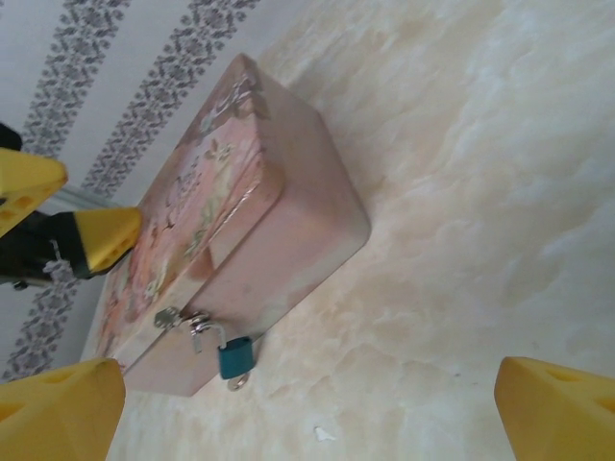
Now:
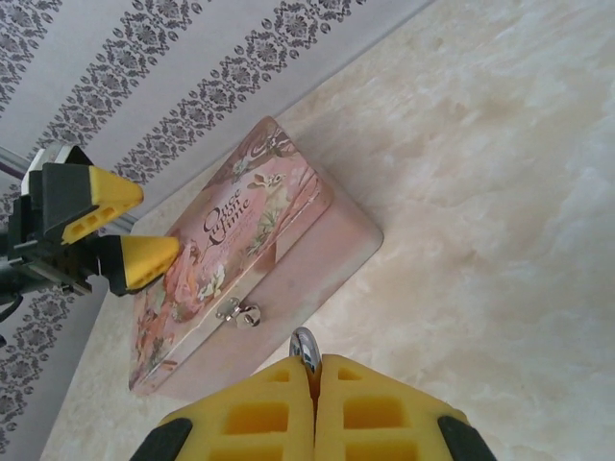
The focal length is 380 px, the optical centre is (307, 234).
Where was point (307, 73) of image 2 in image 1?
[258, 34]
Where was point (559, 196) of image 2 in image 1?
[459, 102]
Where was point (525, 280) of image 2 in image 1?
[425, 195]
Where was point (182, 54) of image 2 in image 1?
[131, 33]
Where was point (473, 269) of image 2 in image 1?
[382, 194]
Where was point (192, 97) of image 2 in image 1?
[152, 77]
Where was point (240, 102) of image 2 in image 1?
[200, 75]
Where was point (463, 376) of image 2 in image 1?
[369, 302]
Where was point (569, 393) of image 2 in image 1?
[456, 300]
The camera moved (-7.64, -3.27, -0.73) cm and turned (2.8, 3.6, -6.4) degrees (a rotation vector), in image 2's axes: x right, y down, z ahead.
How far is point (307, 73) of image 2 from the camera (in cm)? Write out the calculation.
Same point in image 1: (258, 34)
Lens distortion: small
Corrected for the turn = (258, 34) rotated by (-2.8, -3.6, 6.4) degrees = (256, 50)
Disparity in x = 256 - 307 = -51 px
Pixels from centre = 256 - 307 = -51 px
Depth = (focal length × move right - pixels from centre × move ahead) / disparity = (380 × (-7.64) - (-51) × (-0.73)) / (-51) = (-2903.2 - 37.23) / (-51) = -2940.43 / (-51) = 57.7 cm
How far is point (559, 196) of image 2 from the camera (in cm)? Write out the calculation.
Same point in image 1: (459, 102)
Lens distortion: small
Corrected for the turn = (459, 102) rotated by (-2.8, -3.6, 6.4) degrees = (442, 141)
Disparity in x = 442 - 559 = -117 px
Pixels from centre = 442 - 307 = 135 px
Depth = (focal length × move right - pixels from centre × move ahead) / disparity = (380 × (-7.64) - 135 × (-0.73)) / (-117) = (-2903.2 - (-98.55)) / (-117) = -2804.65 / (-117) = 24.0 cm
